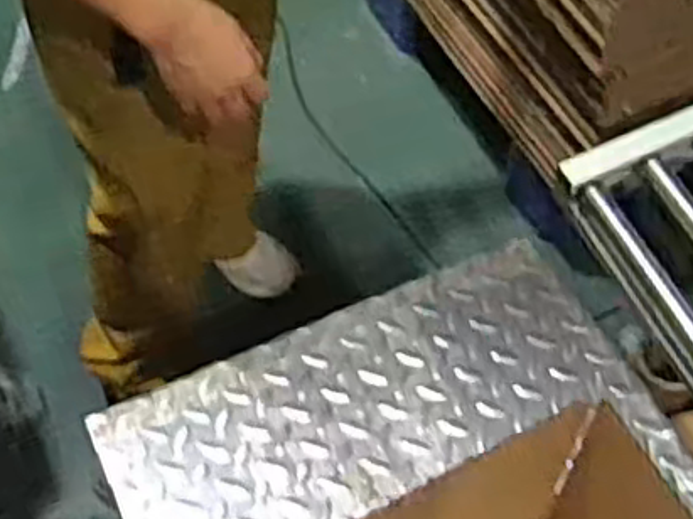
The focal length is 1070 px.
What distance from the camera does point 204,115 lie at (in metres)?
0.924

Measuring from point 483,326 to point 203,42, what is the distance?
40.0cm

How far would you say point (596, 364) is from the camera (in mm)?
1034

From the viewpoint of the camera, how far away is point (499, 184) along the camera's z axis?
5.434 ft

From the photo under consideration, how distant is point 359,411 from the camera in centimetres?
100.7

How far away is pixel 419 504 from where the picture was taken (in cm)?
62.6

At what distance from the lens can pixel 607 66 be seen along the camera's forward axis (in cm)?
128.0

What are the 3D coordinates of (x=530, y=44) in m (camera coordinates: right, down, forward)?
(0.251, -0.289, 1.423)

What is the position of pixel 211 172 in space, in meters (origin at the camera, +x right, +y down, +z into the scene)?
(-0.182, -0.121, 1.498)

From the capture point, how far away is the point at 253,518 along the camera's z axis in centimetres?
96.5

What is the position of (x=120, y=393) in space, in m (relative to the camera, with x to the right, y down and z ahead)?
(-0.296, 0.178, 1.443)

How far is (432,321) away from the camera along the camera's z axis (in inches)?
42.02

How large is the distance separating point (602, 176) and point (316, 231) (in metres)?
0.627

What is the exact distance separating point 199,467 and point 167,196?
0.326 m

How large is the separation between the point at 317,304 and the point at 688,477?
0.740 meters

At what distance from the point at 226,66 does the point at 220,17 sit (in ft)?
0.137

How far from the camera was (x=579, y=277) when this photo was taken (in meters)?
1.599
